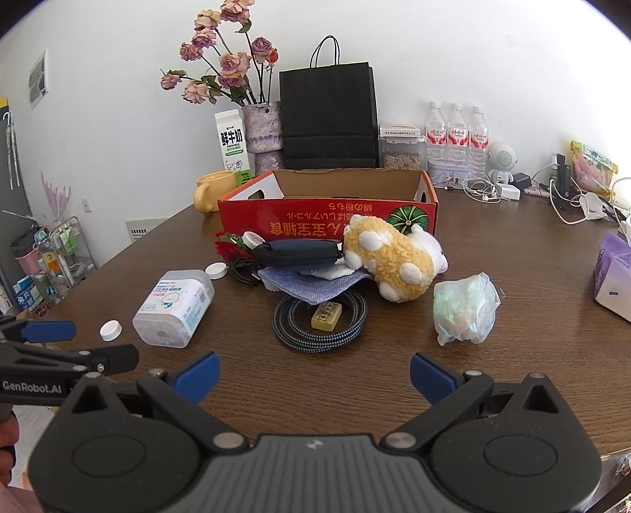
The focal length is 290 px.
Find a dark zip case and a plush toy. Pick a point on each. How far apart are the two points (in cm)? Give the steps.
Dark zip case: at (296, 253), depth ≈ 27.8 cm
Plush toy: at (388, 261), depth ≈ 27.8 cm
Offset in the image plane ≈ 8.9 cm
Depth offset = 27.8 − 27.8 = 0.0 cm
Total distance = √(offset in the image plane² + depth offset²) = √(8.9² + 0.0²) = 8.9 cm
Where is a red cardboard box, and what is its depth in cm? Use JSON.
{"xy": [327, 224], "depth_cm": 40.9}
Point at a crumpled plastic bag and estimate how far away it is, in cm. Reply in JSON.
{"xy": [464, 309], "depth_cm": 21.6}
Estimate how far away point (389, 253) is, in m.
0.277
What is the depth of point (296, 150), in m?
0.752
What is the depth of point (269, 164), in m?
0.804
